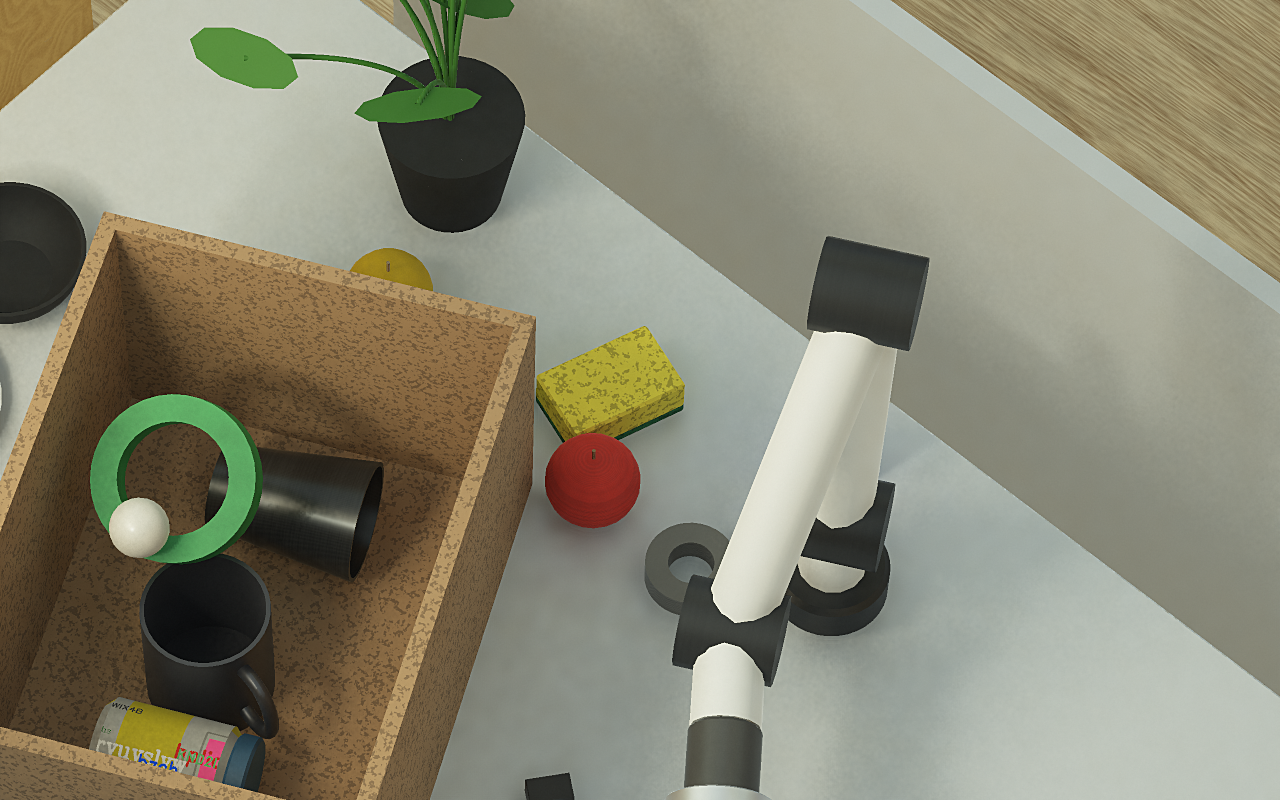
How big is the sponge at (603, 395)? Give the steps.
Physical span ≈ 9.5 cm
Endpoints: (549, 421), (671, 364)
Apparent span = sqrt((671 - 549)^2 + (421 - 364)^2) = 135 px
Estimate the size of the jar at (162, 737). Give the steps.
Physical span ≈ 11.4 cm
Endpoints: (97, 721), (263, 763)
Apparent span = sqrt((263 - 97)^2 + (763 - 721)^2) = 171 px
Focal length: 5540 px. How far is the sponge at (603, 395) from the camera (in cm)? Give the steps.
Distance = focal length * physical span / apparent span = 5540 * 9.5 / 135 = 389.9 cm
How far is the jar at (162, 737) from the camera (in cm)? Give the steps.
Distance = focal length * physical span / apparent span = 5540 * 11.4 / 171 = 369.3 cm
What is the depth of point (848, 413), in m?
3.562
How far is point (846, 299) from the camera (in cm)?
351.4
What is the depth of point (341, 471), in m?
3.760
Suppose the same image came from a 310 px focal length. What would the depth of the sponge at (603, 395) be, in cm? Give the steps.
Distance = focal length * physical span / apparent span = 310 * 9.5 / 135 = 21.8 cm
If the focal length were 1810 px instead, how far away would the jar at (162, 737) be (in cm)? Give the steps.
Distance = focal length * physical span / apparent span = 1810 * 11.4 / 171 = 120.7 cm
